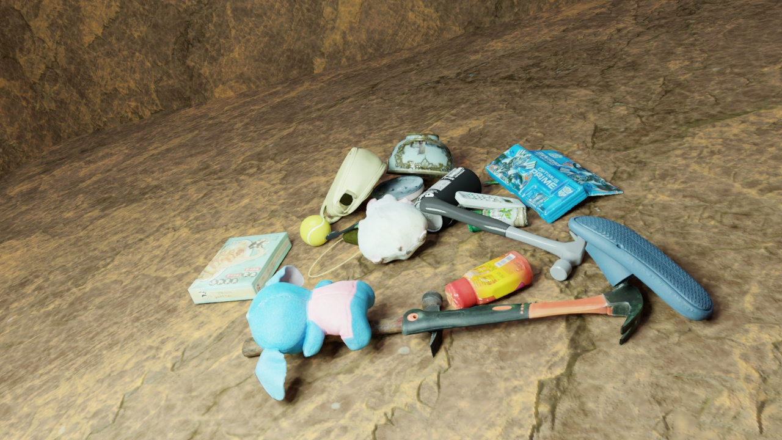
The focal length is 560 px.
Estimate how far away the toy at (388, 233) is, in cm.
107.4
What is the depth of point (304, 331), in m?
0.789
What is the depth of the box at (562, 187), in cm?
112.3
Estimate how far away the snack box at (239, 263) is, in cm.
115.4
